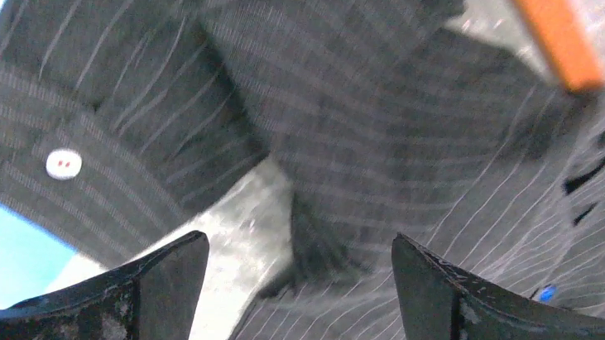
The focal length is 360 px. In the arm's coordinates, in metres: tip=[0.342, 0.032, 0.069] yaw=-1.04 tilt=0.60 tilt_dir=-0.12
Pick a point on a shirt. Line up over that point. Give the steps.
Shirt: at (426, 144)
Spot straight below the gripper: (262, 187)
Offset right in the picture ≈ 0.088 m
Offset up in the picture ≈ 0.022 m
Picture right, in the arm's axes = (cos(yaw), sin(yaw)) = (cos(-1.04), sin(-1.04)) = (0.506, -0.862)
Picture up, in the arm's axes = (-sin(yaw), cos(yaw)) = (0.862, 0.506)
Move = offset right × picture right + offset up × picture up = 0.088 × (0.506, -0.862) + 0.022 × (0.862, 0.506) = (0.063, -0.065) m
Target = tip + move = (0.342, 0.032) + (0.063, -0.065) = (0.405, -0.033) m
Distance to move = √(0.063² + (-0.065)²) = 0.091 m
Lined up to begin with (within 0.02 m)? 0.091 ≥ 0.02, so no
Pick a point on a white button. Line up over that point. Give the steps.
White button: at (64, 163)
Spot straight below the gripper: (262, 187)
Offset right in the picture ≈ -0.084 m
Offset up in the picture ≈ 0.032 m
Picture right, in the arm's axes = (cos(yaw), sin(yaw)) = (cos(-1.04), sin(-1.04)) = (0.506, -0.862)
Picture up, in the arm's axes = (-sin(yaw), cos(yaw)) = (0.862, 0.506)
Move = offset right × picture right + offset up × picture up = -0.084 × (0.506, -0.862) + 0.032 × (0.862, 0.506) = (-0.015, 0.089) m
Target = tip + move = (0.342, 0.032) + (-0.015, 0.089) = (0.327, 0.121) m
Distance to move = √((-0.015)² + 0.089²) = 0.090 m
Lined up to begin with (within 0.02 m)? 0.090 ≥ 0.02, so no
